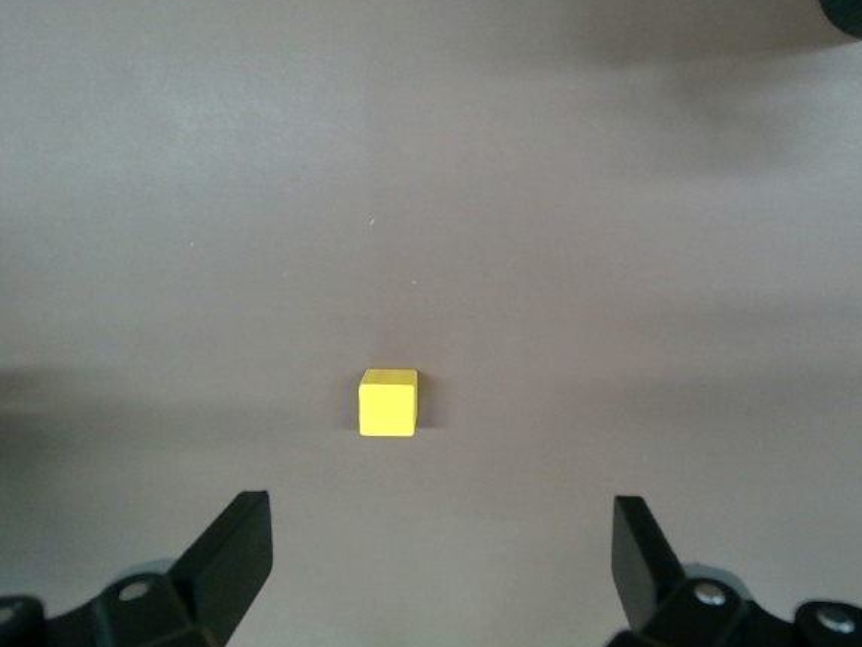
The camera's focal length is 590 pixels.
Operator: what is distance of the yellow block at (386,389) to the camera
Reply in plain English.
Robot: From the lens, the yellow block at (386,389) is about 52.6 centimetres away.
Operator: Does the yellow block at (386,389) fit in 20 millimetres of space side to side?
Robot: no
